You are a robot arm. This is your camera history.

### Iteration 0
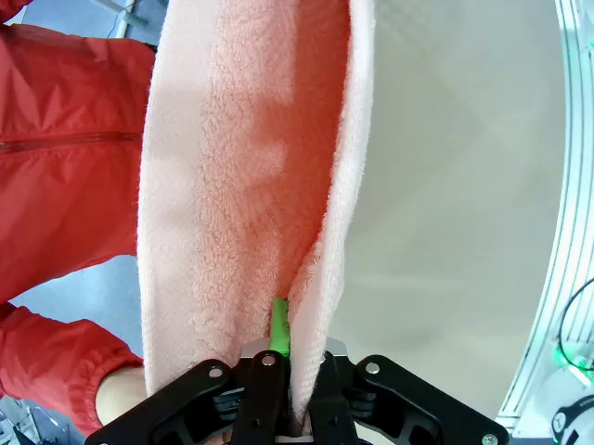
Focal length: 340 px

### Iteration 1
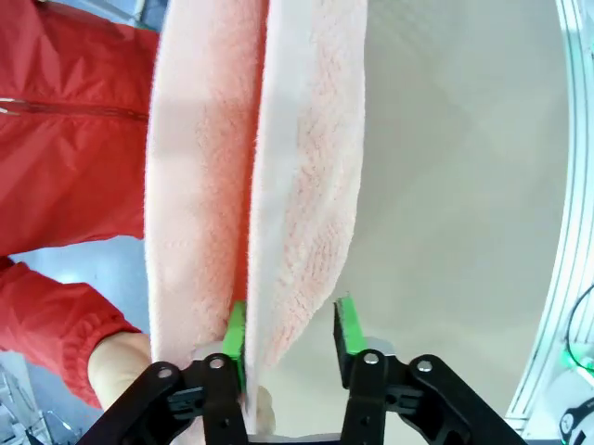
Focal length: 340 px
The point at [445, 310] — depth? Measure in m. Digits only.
0.438
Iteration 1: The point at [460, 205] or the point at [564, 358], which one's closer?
point at [460, 205]
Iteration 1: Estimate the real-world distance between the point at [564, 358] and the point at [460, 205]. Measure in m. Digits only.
0.439
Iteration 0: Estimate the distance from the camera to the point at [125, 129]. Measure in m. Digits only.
0.410
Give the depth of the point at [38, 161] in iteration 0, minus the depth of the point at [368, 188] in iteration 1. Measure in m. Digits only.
-0.155
